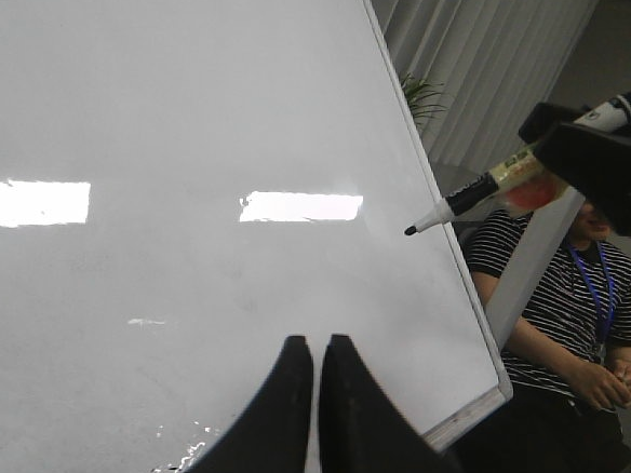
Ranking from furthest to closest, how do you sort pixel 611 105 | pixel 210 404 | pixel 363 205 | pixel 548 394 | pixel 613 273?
pixel 613 273
pixel 548 394
pixel 363 205
pixel 210 404
pixel 611 105

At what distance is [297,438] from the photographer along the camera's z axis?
76mm

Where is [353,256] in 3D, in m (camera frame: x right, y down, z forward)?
(0.033, 0.017, 0.460)

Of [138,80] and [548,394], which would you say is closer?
[138,80]

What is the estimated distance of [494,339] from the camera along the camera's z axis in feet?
2.035

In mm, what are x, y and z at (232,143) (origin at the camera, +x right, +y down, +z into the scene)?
(-60, -68, 387)

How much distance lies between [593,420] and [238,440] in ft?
4.294

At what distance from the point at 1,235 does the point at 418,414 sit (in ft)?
1.134

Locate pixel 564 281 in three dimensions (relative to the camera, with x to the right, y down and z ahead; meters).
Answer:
(0.593, 0.106, 1.274)

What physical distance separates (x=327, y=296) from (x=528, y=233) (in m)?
0.296

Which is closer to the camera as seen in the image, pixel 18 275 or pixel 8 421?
pixel 8 421

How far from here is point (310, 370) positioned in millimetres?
98

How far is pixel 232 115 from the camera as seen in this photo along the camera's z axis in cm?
39.8

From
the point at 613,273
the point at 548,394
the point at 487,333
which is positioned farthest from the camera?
the point at 613,273

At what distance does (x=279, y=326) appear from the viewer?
0.363 meters

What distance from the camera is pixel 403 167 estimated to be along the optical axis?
0.594 m

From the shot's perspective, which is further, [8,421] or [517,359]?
[517,359]

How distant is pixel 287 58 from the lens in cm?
48.4

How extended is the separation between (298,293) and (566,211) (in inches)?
13.40

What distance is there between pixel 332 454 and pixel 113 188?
0.251 metres

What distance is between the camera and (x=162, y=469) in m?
0.272

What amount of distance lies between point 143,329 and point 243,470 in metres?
0.236

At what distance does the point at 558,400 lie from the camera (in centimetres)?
119.0
